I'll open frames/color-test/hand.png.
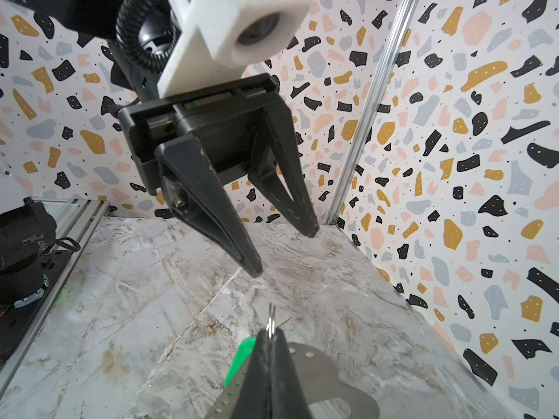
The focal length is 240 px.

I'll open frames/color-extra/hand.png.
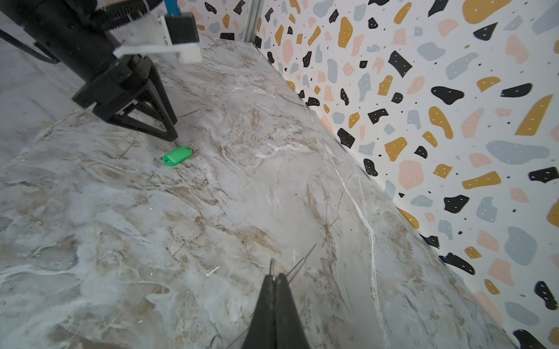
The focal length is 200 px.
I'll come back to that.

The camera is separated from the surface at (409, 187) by 44.7 centimeters.
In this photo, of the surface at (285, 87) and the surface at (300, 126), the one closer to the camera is the surface at (300, 126).
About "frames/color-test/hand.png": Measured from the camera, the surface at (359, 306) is 53.6 centimeters away.
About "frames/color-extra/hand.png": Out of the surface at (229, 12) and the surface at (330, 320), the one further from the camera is the surface at (229, 12).
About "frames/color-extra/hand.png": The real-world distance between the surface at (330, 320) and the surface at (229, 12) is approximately 83.4 centimeters.
